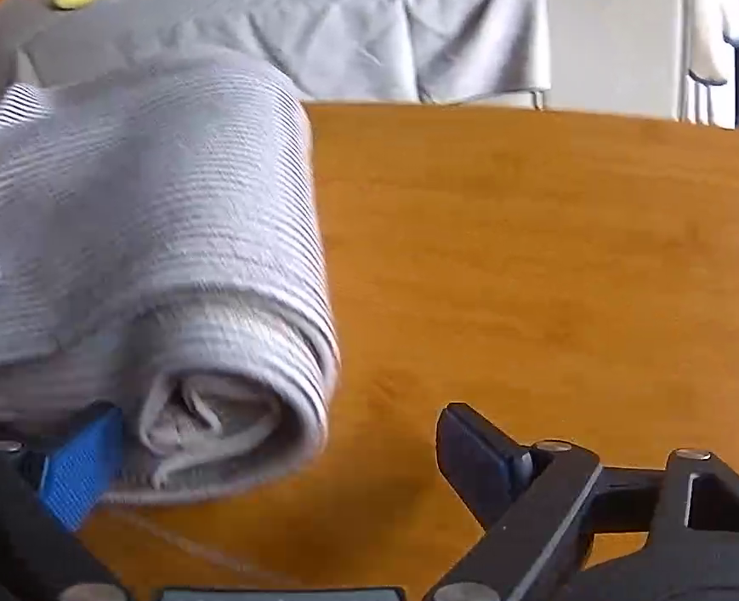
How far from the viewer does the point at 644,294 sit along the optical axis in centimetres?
20.1

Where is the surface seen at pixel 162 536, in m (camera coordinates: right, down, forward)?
(-0.054, 0.064, 0.156)

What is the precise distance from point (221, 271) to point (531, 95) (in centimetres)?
84.0

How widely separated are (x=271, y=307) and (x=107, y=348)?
4.1 cm

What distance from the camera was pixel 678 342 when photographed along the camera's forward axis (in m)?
0.183

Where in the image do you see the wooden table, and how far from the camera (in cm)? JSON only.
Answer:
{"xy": [612, 283], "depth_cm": 20.8}

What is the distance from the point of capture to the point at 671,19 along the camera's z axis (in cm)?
73.4

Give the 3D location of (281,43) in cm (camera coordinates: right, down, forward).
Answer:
(-13.3, -41.0, 94.8)

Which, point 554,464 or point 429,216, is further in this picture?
point 429,216

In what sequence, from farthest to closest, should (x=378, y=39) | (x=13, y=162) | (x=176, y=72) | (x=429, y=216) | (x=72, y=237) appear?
(x=378, y=39) > (x=429, y=216) > (x=176, y=72) > (x=13, y=162) > (x=72, y=237)

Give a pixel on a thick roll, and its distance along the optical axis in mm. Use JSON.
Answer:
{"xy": [170, 231], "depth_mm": 148}

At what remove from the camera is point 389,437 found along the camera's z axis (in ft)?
0.573

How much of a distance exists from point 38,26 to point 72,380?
1374 mm

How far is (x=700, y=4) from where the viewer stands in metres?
0.768

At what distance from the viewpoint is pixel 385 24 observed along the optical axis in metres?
0.871

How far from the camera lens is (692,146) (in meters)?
0.266

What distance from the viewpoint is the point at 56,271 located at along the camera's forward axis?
0.499 feet

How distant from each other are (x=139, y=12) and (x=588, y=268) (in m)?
1.132

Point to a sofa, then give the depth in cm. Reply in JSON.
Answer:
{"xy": [357, 10], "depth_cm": 87.7}

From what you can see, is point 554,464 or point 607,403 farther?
point 607,403
